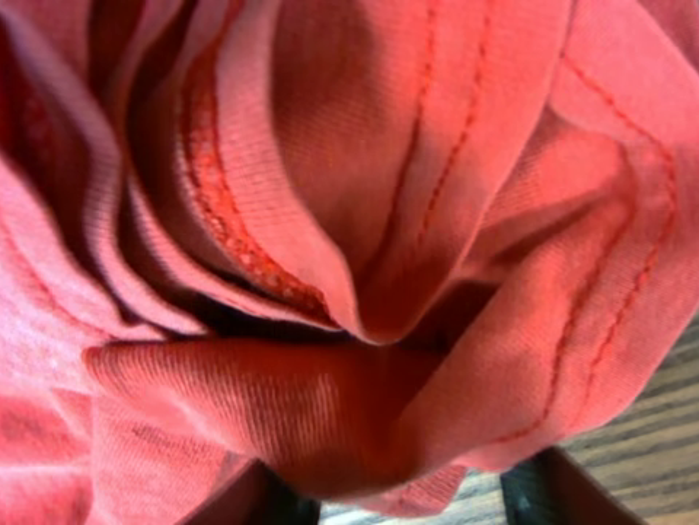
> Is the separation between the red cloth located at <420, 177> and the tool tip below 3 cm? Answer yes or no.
No
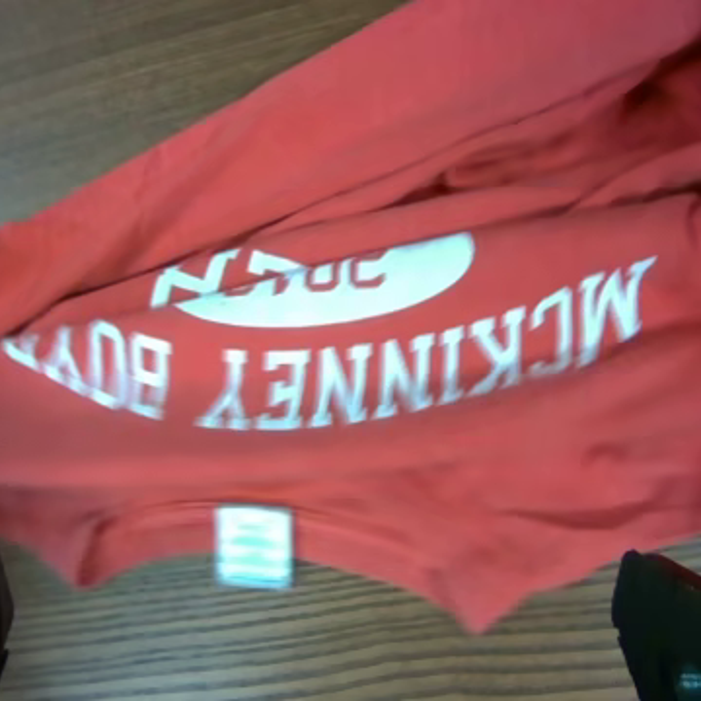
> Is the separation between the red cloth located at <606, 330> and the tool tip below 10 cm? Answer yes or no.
No
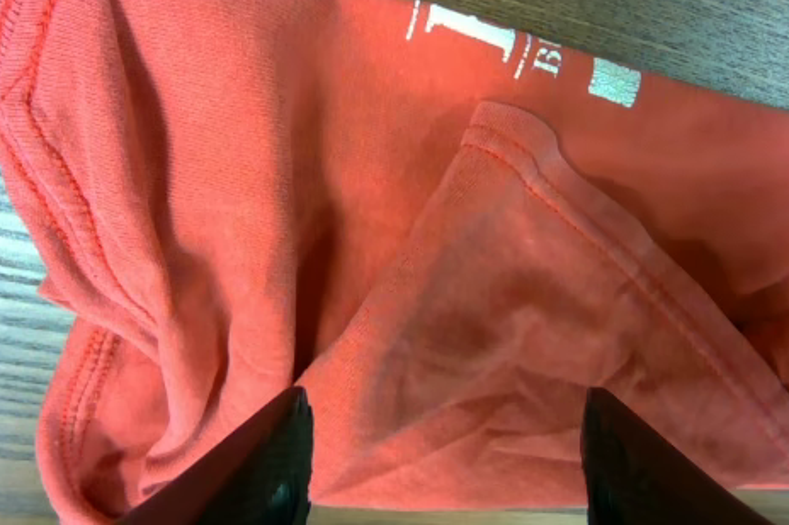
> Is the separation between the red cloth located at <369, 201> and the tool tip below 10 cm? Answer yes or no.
Yes
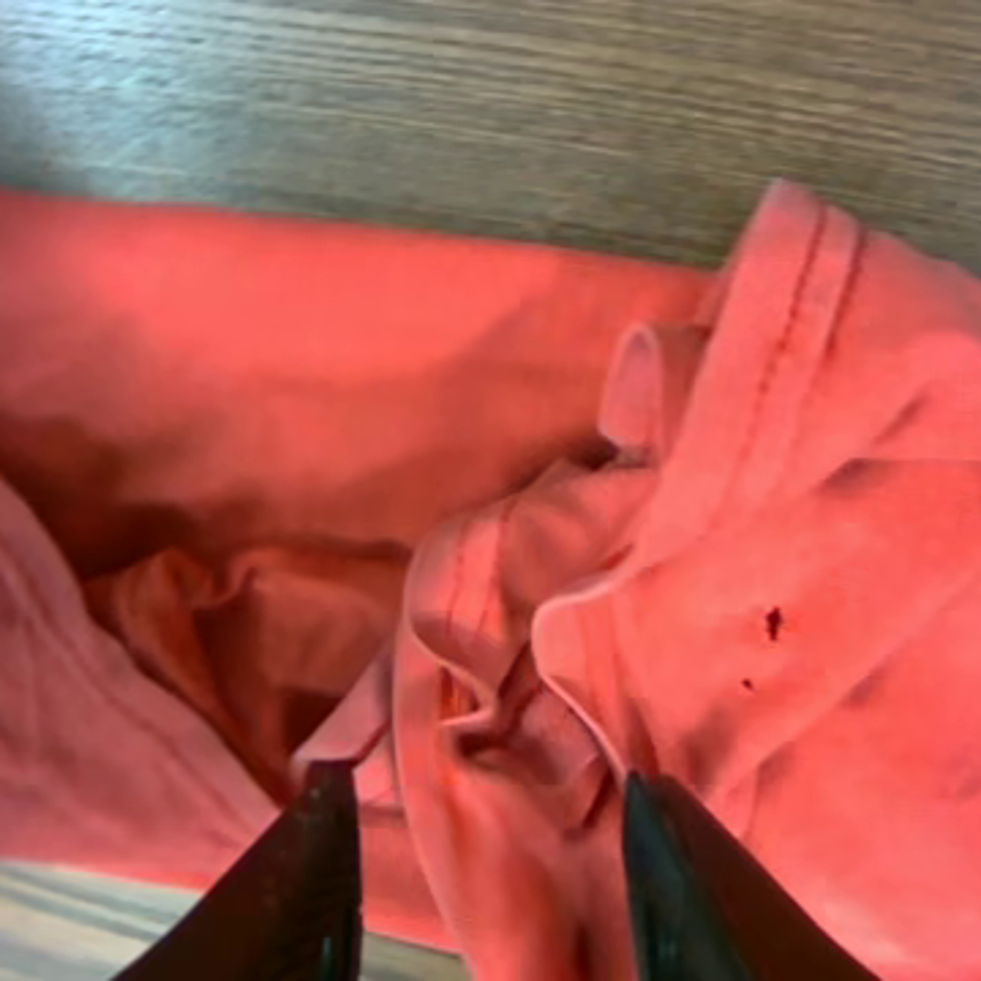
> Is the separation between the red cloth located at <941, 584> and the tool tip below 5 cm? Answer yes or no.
No
